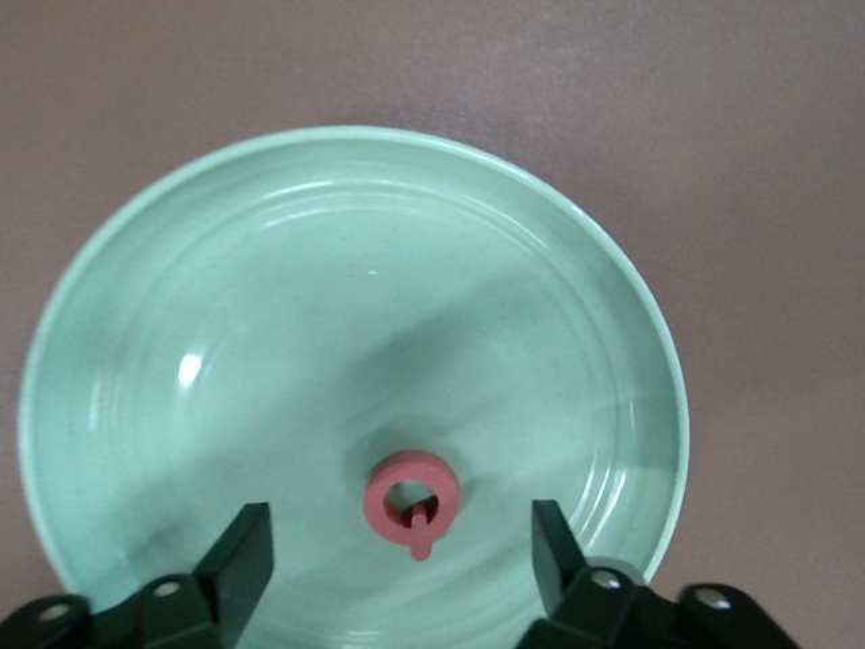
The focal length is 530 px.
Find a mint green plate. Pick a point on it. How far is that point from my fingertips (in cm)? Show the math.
Where the fingertips would meet: at (401, 517), depth ~ 16.4 cm
Mint green plate: at (322, 300), depth ~ 16.7 cm
Forward = object depth - fingertip depth = 16.7 - 16.4 = 0.3 cm
Right of the fingertips ~ -2.5 cm
Down from the fingertips ~ -6.8 cm
Total distance = sqrt(forward**2 + right**2 + down**2) = sqrt(0.3**2 + (-2.5)**2 + (-6.8)**2) = 7.3 cm
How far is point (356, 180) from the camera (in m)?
0.15
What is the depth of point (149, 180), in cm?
16.1
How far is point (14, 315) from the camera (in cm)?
17.0
